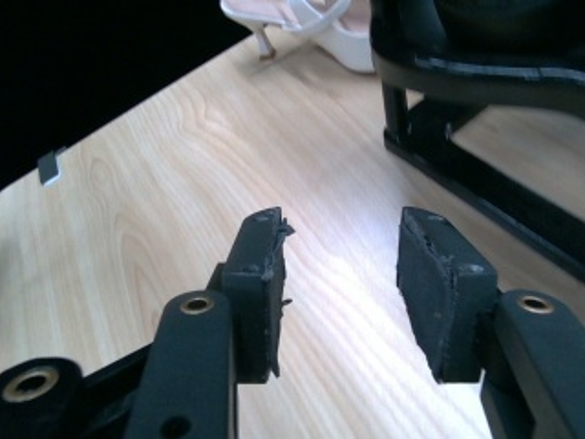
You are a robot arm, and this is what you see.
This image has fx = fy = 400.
Is it the case that the spot at (457, 388) lies farther from the camera than the spot at (556, 143)? (yes/no)

no

Which has the lower depth value, the spot at (540, 269) or the spot at (582, 107)? Tell me briefly.

Going with the spot at (582, 107).

Depth of the spot at (123, 214) from the viewer? Tell me briefly.

Roughly 363 mm.

Find out if the spot at (335, 165) is farther than 640 mm from the camera
(yes/no)

no

depth of the spot at (355, 328)
Answer in a sentence.

I'd estimate 241 mm.

Checking: how far is the spot at (540, 269) from the spot at (457, 388)? Tell me briefly.

Approximately 86 mm.

